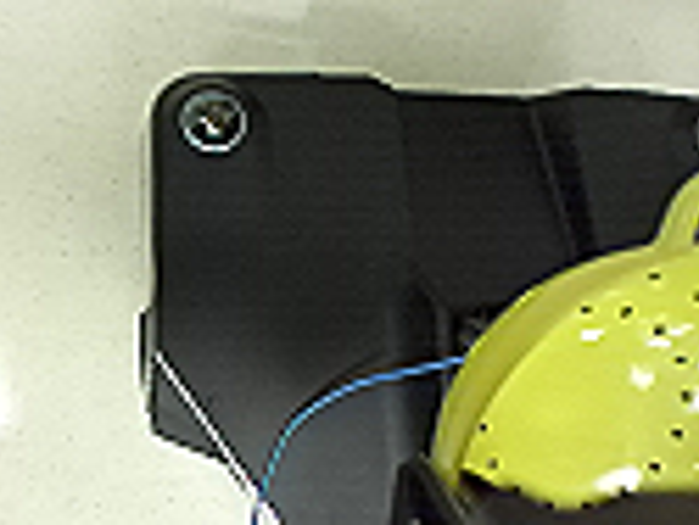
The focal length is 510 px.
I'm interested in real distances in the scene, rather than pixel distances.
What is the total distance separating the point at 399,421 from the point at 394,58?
0.49 meters

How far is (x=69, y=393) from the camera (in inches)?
25.48

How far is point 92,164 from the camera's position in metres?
0.68

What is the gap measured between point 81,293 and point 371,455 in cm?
47.6

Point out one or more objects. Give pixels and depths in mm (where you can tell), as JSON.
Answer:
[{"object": "yellow perforated bowl", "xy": [634, 376]}, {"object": "pale speckled floor", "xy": [13, 209], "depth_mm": 653}]

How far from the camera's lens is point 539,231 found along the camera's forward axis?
0.54 meters

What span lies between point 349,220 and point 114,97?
1.438ft

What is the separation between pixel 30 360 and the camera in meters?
0.64

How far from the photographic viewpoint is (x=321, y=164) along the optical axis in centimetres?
46.2

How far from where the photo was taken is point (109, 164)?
0.69 metres

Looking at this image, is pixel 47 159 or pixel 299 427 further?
pixel 47 159

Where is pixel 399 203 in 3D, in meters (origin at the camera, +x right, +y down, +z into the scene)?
(0.046, -0.054, 0.464)

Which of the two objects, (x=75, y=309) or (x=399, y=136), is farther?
(x=75, y=309)

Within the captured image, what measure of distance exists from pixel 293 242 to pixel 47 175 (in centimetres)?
43.3

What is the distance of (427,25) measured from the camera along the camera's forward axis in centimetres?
73.8

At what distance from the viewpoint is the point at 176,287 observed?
0.41m

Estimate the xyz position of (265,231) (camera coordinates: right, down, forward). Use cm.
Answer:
(-7.3, -2.7, 43.9)
